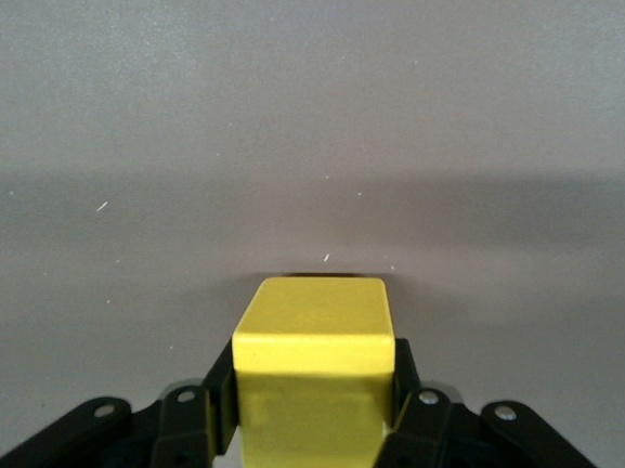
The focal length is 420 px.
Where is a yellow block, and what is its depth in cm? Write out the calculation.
Position in the image: (314, 337)
Edges: (236, 372), (392, 372)
Apparent span = 392 - 236 = 156 px
True span ~ 4.8 cm
Distance = focal length * true span / apparent span = 420 * 4.8 / 156 = 12.9 cm
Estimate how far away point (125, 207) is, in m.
0.18
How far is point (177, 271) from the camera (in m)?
0.18
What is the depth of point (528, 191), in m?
0.17
